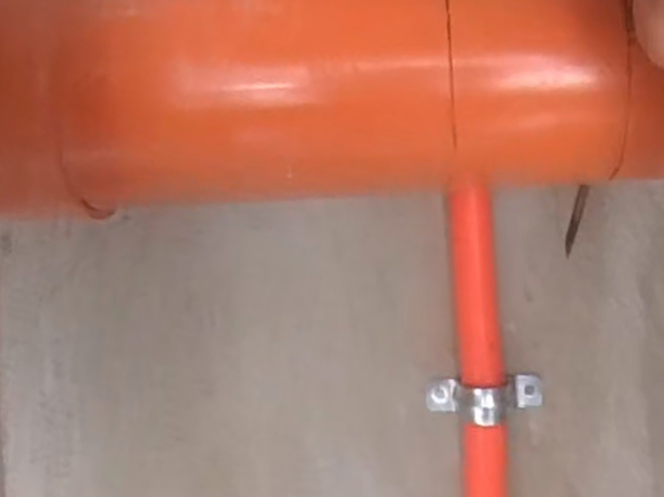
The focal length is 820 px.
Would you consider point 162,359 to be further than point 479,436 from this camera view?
Yes

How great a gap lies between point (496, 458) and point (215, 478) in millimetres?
177

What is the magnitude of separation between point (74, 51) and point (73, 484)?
1.047ft

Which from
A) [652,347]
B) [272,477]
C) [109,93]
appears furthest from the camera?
[272,477]

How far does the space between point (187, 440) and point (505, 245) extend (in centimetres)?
23.1

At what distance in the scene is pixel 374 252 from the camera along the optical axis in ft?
1.65

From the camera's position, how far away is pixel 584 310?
478 mm

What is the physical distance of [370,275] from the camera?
504 mm

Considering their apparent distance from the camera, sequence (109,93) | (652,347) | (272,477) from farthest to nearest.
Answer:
(272,477)
(652,347)
(109,93)

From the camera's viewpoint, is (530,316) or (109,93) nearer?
(109,93)

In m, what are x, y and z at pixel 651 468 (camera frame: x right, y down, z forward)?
(0.192, 0.133, 0.478)

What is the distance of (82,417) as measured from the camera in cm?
53.6

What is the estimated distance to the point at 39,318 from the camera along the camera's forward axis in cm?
53.7

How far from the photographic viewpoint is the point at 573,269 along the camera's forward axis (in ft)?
1.56

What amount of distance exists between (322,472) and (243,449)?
5.1cm

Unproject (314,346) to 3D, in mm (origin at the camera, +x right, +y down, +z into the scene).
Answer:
(-10, 61, 513)

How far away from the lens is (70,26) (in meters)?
0.32

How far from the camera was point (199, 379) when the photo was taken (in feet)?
1.72

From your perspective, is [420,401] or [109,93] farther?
[420,401]

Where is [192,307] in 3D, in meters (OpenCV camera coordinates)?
(-0.085, 0.036, 0.522)

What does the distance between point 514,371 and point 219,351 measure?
18.3cm

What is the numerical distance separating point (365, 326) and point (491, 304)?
0.08 metres

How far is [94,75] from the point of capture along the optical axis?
1.056 feet
